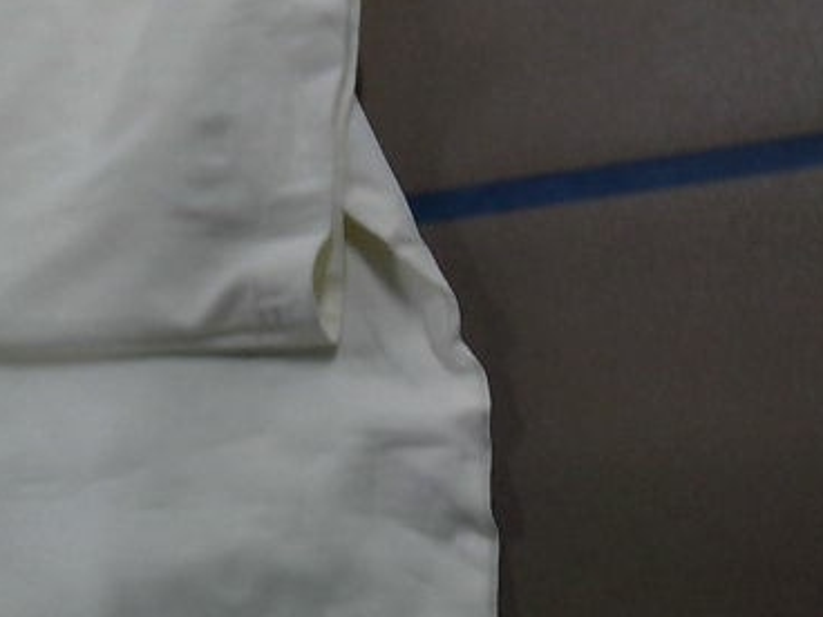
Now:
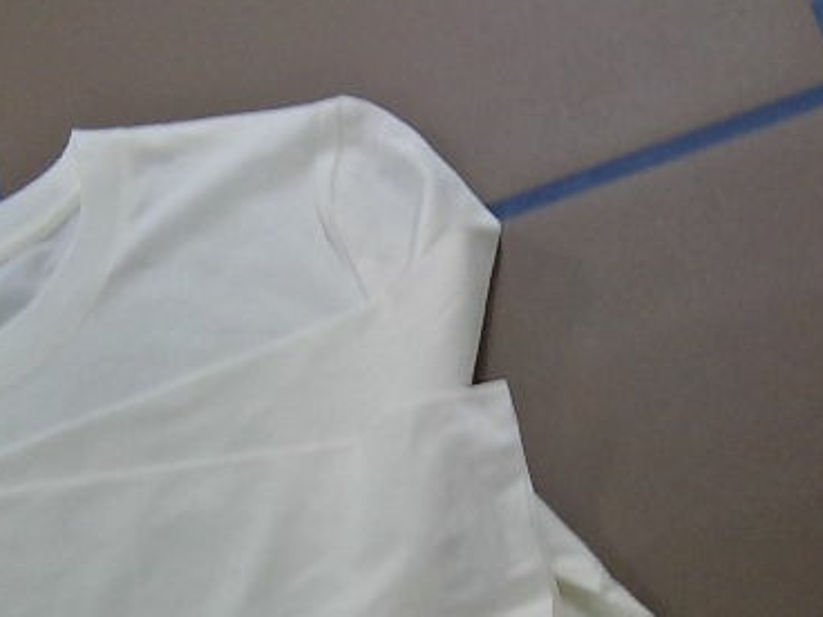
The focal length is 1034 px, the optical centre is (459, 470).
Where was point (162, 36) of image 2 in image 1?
out of view
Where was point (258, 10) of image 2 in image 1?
out of view
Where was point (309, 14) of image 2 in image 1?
out of view
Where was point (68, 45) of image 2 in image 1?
out of view
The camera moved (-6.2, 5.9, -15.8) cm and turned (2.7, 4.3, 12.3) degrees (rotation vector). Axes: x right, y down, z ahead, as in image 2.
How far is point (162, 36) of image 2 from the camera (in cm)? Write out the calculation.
Match in image 1: out of view, so can't triangulate
Depth ≈ 51.0 cm
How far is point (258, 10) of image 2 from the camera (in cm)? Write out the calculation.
Match in image 1: out of view, so can't triangulate
Depth ≈ 50.5 cm
